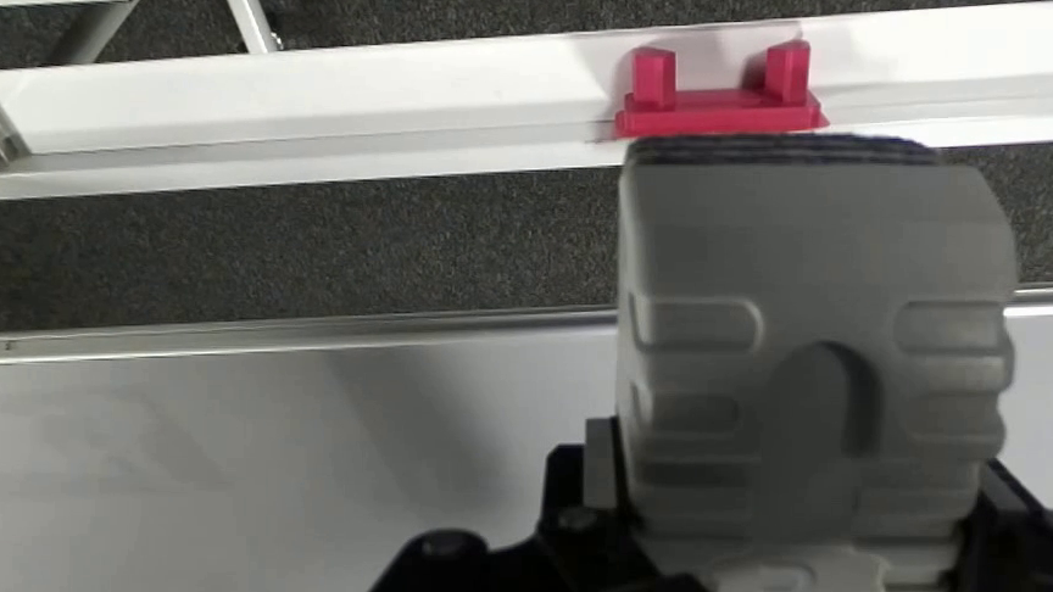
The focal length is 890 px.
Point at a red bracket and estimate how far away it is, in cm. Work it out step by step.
Pixel: (720, 111)
Endpoints: (626, 94), (808, 85)
Size in pixels = sqrt((808 - 626)^2 + (94 - 85)^2) = 182 px
True size: about 13.3 cm
Distance = focal length * true size / size in pixels = 890 * 13.3 / 182 = 65.0 cm
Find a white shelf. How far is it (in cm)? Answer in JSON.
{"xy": [324, 96], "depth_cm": 67.5}
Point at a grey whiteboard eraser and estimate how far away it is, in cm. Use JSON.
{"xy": [812, 236], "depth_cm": 12.0}
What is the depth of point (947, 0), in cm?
140.4
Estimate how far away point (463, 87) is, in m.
0.68
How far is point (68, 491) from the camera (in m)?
0.47
